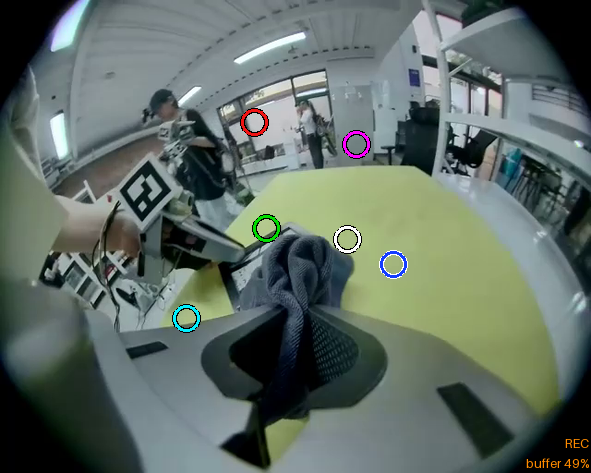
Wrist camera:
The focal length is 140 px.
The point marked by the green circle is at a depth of 12 inches.
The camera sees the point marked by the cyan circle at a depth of 6 inches.
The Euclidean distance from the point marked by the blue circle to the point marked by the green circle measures 10 inches.
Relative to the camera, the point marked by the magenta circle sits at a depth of 109 inches.
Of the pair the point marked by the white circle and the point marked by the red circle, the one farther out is the point marked by the red circle.
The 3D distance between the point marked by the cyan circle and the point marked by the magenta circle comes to 150 inches.
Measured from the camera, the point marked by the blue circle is 7 inches away.
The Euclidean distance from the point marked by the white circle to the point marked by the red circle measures 193 inches.
